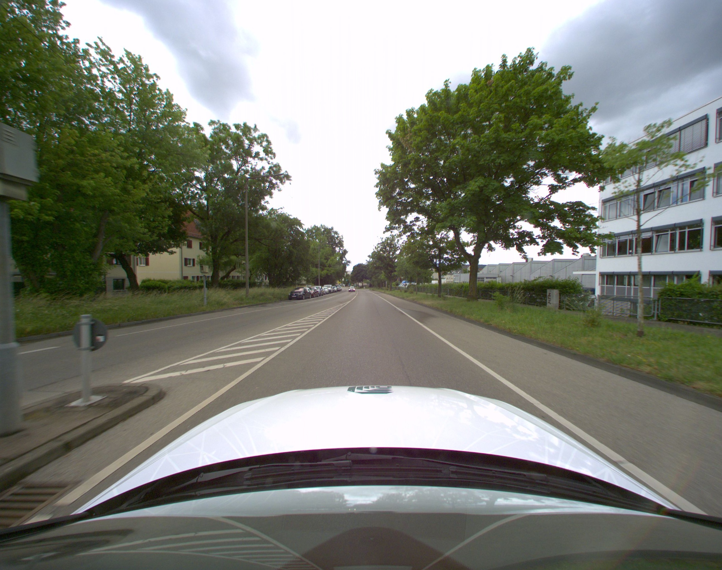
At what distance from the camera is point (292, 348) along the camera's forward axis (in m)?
6.83

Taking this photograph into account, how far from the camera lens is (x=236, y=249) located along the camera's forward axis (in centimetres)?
3020

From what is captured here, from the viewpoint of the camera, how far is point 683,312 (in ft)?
31.7

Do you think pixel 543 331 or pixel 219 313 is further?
pixel 219 313

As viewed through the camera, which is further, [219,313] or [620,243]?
[620,243]

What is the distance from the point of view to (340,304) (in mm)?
22468

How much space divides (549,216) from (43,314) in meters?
23.3

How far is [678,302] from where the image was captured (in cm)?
987

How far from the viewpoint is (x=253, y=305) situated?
74.8 ft

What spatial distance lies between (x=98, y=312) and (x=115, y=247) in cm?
539

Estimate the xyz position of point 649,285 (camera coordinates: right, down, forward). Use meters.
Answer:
(25.13, 0.21, 23.91)

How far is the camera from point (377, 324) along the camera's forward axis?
35.6ft

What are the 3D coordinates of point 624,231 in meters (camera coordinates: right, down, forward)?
(24.46, -4.86, 25.61)

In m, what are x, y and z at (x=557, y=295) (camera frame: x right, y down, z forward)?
(11.12, 0.67, 15.68)

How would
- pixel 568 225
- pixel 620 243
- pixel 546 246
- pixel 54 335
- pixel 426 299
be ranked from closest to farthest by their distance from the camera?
pixel 54 335 → pixel 546 246 → pixel 568 225 → pixel 426 299 → pixel 620 243

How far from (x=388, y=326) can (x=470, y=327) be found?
116 inches

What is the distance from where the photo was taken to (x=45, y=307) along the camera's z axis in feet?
35.1

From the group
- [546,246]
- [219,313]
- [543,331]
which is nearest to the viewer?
[543,331]

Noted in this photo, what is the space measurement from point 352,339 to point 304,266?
36754mm

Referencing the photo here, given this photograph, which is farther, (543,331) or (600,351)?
(543,331)

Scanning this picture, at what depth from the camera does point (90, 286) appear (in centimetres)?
1307

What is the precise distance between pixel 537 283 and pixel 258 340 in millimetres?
18188

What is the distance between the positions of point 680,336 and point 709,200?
76.2 ft
